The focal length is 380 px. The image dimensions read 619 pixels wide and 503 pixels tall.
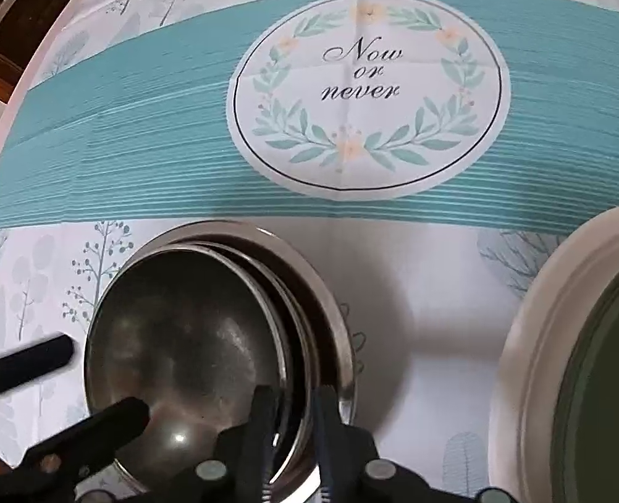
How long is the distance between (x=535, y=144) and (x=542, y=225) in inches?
2.09

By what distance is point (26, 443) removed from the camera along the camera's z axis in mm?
245

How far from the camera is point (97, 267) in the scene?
0.861 feet

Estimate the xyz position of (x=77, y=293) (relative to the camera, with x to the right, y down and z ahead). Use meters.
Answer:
(-0.187, 0.029, 0.263)

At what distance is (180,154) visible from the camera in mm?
267

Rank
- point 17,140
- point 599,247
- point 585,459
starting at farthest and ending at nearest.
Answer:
point 17,140
point 599,247
point 585,459

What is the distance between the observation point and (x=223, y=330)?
150 mm

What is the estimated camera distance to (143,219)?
26.0cm

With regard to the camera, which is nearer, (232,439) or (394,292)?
(232,439)

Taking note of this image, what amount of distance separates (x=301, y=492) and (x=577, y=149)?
0.794 feet

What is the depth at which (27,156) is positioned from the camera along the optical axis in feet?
1.167

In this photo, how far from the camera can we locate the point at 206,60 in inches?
11.52

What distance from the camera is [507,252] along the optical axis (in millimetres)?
184

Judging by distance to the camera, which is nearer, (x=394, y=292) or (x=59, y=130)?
(x=394, y=292)

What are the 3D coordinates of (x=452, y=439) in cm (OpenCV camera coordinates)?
(7.4, 9.3, 16.5)

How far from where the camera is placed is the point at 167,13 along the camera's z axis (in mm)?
344

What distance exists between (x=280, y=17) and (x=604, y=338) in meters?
0.326

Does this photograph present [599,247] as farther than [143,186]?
No

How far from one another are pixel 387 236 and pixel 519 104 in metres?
0.129

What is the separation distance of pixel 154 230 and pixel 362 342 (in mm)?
164

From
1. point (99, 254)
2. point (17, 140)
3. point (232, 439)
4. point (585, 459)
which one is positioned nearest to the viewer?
point (232, 439)

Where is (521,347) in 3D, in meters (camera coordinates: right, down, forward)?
(0.100, 0.042, 0.153)

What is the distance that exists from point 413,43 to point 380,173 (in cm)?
11.5
